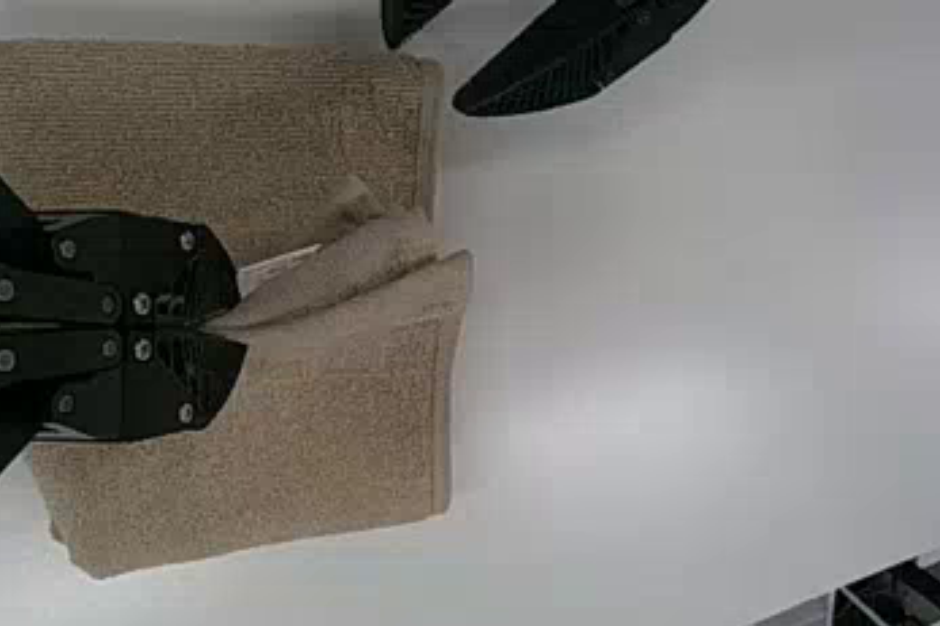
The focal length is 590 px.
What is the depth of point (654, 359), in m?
0.348
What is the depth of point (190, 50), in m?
0.215
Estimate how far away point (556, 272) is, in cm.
31.0
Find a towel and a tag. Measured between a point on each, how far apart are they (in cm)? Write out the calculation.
Towel: at (207, 134), depth ≈ 22.5 cm
Tag: at (255, 275), depth ≈ 23.7 cm
Gap in the image plane ≈ 5.5 cm
Depth gap = 23.7 - 22.5 = 1.2 cm
Straight-line distance = √(gap in the image plane² + depth gap²) = √(5.5² + 1.2²) = 5.6 cm
